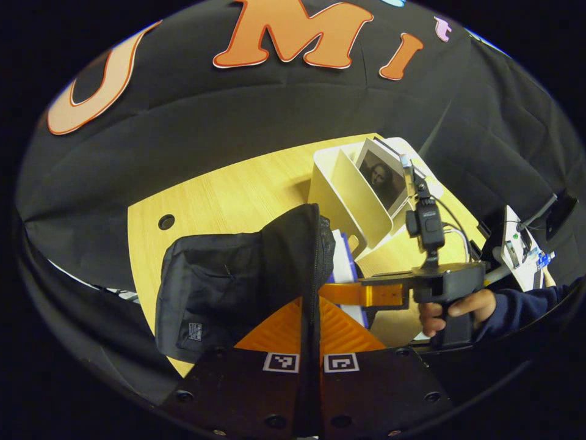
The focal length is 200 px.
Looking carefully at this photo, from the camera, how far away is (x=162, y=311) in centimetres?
28.6

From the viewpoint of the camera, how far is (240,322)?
0.31 m

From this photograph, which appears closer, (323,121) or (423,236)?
(423,236)

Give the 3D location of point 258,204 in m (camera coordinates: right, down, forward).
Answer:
(-0.099, -0.051, 0.548)

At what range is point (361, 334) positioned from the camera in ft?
0.27

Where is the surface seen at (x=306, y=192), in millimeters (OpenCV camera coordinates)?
(39, -96, 586)

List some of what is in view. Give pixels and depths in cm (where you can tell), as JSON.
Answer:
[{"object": "bookshelf", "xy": [345, 195]}, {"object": "schoolbag", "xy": [238, 275]}, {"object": "tabletop", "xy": [232, 195], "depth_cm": 56.0}]

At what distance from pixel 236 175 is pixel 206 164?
111 millimetres

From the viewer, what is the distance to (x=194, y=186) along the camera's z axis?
576 mm

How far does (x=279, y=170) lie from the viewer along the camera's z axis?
63.1 centimetres

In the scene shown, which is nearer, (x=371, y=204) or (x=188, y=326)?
(x=188, y=326)

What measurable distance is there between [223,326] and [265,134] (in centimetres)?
58.6

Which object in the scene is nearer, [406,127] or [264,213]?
[264,213]

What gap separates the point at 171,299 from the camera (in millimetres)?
308

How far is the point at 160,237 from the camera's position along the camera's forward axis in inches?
18.44

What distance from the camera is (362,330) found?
3.43 inches

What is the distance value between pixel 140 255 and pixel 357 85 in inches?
34.82

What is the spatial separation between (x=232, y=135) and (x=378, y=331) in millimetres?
704
